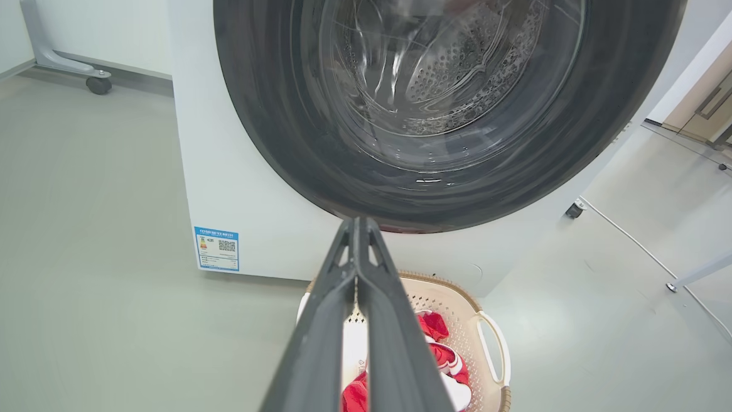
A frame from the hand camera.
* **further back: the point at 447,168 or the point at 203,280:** point at 203,280
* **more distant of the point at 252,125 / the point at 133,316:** point at 133,316
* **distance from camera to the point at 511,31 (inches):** 14.8
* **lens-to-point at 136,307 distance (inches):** 17.9
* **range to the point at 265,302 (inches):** 21.3
